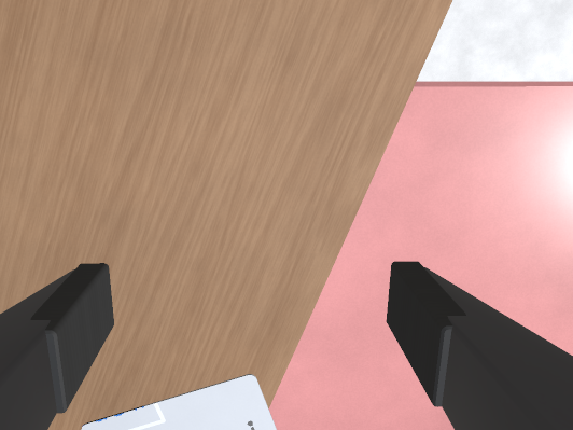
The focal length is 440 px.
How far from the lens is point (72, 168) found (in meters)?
0.17

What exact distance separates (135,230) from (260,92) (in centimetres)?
7.5

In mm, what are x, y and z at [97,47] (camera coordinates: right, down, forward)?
(-70, -62, 159)

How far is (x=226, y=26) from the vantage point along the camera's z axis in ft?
0.53

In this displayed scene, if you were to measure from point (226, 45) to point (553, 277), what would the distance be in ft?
0.55

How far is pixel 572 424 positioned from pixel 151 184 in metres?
0.15

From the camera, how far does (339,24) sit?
16.3cm

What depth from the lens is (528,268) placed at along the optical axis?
0.20 meters

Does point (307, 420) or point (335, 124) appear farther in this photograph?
point (307, 420)

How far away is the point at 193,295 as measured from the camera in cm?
19.1

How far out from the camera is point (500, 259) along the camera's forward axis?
19.6 cm

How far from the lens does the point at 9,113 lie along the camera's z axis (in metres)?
0.16

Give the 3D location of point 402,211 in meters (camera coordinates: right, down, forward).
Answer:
(0.048, -0.001, 0.186)

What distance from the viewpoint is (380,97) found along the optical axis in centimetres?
17.2

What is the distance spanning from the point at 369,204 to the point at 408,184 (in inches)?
0.68

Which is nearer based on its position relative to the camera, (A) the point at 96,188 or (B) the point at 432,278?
(B) the point at 432,278

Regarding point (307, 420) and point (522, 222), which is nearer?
point (522, 222)

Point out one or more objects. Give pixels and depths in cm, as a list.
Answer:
- card [193,428]: 20.9 cm
